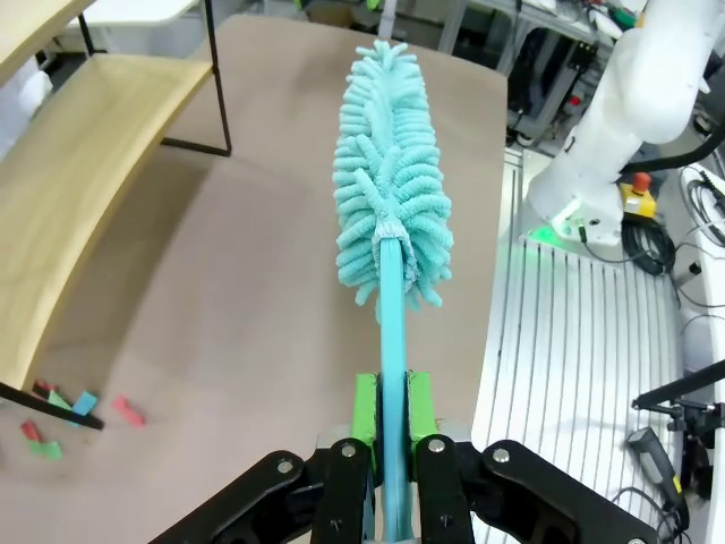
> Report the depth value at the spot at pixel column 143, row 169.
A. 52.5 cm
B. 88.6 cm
A.
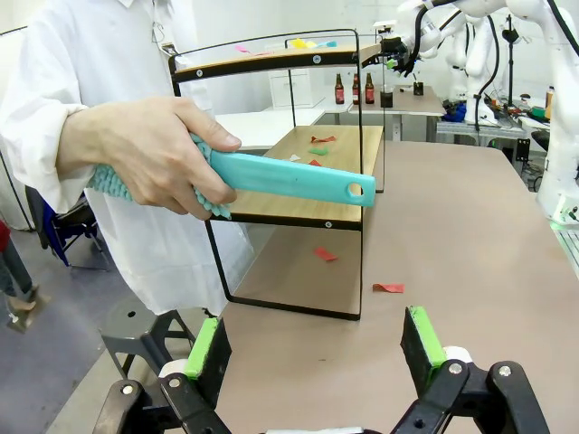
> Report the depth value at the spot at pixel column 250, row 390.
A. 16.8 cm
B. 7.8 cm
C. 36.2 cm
C.
